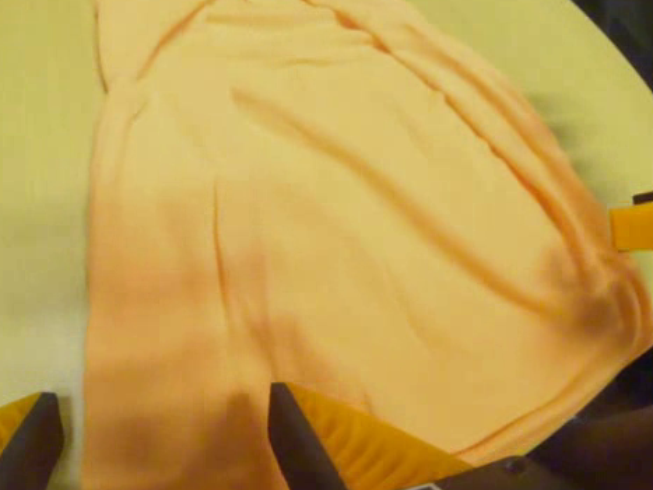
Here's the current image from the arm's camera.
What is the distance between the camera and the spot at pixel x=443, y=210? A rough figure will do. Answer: approximately 10 in
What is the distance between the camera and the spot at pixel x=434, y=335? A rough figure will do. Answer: approximately 8 in
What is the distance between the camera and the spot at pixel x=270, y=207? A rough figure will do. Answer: approximately 8 in
